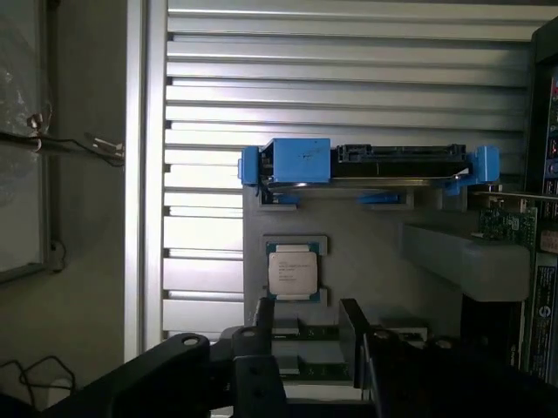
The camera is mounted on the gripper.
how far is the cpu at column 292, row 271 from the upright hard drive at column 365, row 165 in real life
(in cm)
15.8 centimetres
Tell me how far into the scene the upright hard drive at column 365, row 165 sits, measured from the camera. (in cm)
16.0 centimetres
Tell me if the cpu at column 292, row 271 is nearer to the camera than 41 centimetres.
yes
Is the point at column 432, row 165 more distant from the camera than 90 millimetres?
yes
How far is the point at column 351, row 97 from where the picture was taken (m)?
0.311 metres
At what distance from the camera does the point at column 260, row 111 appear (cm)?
31.3 centimetres
